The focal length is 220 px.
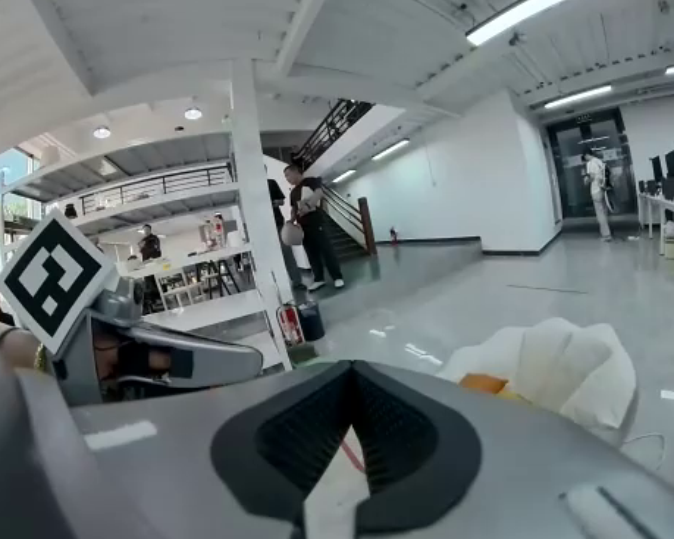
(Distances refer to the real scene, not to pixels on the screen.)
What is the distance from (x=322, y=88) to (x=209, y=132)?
1.57 m

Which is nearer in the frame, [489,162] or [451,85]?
[451,85]

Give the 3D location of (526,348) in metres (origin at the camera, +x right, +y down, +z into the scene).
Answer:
(0.762, 0.343, 0.697)

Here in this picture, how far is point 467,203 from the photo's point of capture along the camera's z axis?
139.94 inches

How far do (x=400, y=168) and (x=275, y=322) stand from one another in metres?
4.66

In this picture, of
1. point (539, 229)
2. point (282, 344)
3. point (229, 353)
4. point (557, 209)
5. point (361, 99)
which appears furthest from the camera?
point (557, 209)

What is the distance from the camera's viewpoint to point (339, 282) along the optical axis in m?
2.68

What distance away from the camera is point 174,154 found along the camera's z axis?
4.537 feet

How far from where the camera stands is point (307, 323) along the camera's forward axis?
6.790 ft

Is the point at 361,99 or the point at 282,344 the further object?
the point at 361,99

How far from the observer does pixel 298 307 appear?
2143 mm

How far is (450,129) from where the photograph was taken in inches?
133.64

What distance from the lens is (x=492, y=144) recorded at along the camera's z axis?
9.248 feet

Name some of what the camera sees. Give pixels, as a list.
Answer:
- chair [561,360]

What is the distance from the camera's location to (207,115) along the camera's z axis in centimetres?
504.9

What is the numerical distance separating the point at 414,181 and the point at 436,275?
102.03 inches

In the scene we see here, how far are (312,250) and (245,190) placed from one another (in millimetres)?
1195

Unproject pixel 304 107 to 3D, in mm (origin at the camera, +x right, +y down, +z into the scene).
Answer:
(-1055, -4720, 5581)
